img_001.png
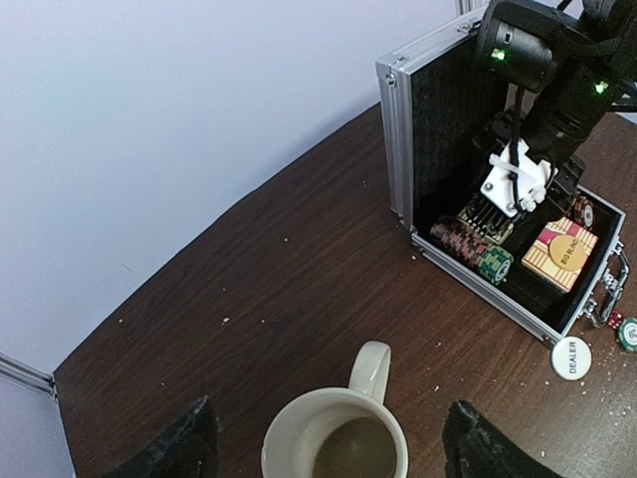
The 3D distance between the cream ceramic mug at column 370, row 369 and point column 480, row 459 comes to fifteen centimetres.
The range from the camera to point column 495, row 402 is twenty-eight centimetres.
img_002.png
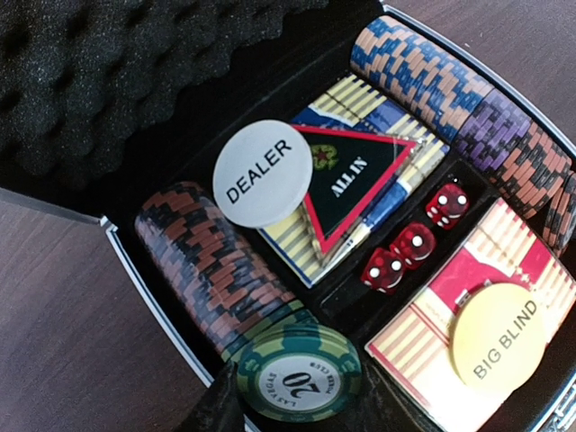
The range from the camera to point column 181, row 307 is twelve centimetres.
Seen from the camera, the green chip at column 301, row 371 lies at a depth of eight centimetres.
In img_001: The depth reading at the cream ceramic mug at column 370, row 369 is twenty-two centimetres.
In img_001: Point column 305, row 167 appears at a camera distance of fifty-five centimetres.
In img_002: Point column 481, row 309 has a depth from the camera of ten centimetres.
